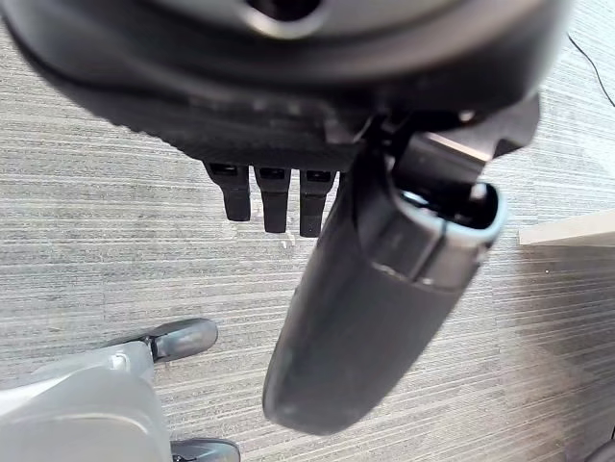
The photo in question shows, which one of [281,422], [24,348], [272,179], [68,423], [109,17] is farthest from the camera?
[24,348]

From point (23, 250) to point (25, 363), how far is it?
0.195m

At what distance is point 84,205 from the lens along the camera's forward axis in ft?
1.837

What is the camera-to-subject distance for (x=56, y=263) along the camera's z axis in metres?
0.533

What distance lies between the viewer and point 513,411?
81.6 cm

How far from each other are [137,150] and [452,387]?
92.9 cm

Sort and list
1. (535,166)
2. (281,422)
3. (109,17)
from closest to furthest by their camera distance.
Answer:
(109,17), (281,422), (535,166)

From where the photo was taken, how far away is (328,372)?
0.065 meters

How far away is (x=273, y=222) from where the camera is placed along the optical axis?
18.6cm

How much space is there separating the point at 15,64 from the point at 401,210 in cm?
86.2

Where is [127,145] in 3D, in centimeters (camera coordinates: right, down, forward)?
(-39.3, -19.7, 59.9)

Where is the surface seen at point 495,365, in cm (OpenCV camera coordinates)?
(49.0, 34.2, 81.8)

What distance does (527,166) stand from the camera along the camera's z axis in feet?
3.242

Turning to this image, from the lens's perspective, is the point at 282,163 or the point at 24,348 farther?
the point at 24,348

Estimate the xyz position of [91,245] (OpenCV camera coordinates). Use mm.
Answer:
(-432, 6, 555)

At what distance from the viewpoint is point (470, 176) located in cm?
5.2

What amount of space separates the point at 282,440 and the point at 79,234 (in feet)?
1.876

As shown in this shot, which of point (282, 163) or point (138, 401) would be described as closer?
point (282, 163)

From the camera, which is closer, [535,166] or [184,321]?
[184,321]

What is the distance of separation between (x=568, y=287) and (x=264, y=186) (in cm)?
119.3

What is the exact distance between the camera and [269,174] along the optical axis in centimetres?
12.0

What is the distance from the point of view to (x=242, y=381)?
60.4cm

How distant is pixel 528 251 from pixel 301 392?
1.084m
